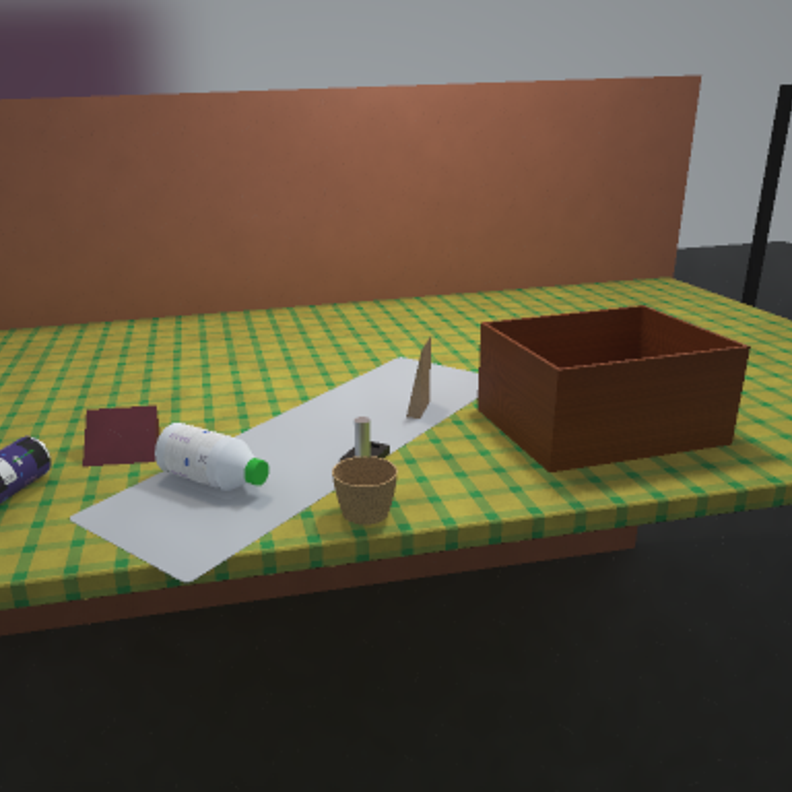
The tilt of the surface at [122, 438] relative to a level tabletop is 41°.
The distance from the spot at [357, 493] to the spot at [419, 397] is 299 millimeters.
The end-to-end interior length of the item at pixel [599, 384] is 246 millimeters.
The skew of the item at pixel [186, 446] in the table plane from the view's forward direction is 61°.
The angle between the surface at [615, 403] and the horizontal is 90°.
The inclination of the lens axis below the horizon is 22°.
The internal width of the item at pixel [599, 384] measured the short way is 196 millimeters.
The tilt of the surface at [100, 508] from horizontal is 1°.
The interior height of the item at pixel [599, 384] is 126 millimeters.
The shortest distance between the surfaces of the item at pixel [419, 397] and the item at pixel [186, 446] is 266 millimeters.
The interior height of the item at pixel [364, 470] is 47 millimeters.
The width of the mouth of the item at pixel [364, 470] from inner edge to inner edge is 67 millimeters.
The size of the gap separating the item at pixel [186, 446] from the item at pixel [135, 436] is 40 millimeters.
